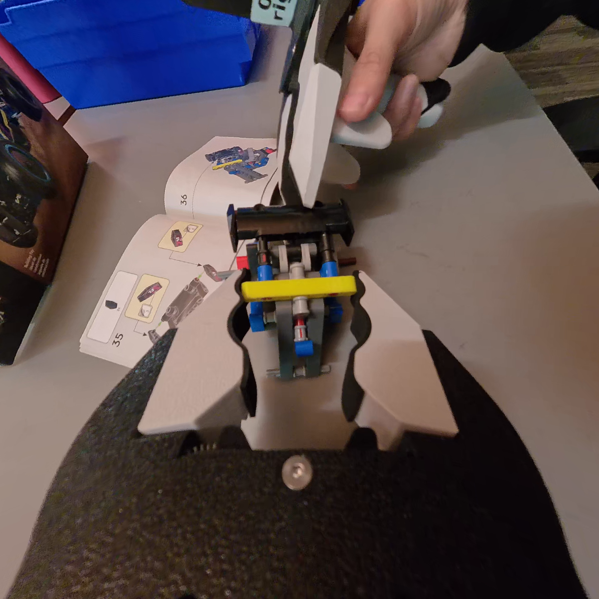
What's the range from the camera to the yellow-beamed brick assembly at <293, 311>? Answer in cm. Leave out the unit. 12.1
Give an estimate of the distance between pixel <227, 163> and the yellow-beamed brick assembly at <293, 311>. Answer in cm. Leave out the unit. 20.0
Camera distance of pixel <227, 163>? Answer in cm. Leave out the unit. 24.7
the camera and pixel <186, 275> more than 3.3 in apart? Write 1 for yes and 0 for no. 1
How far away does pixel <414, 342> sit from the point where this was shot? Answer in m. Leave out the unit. 0.087
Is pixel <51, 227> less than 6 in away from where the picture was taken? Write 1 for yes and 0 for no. 0
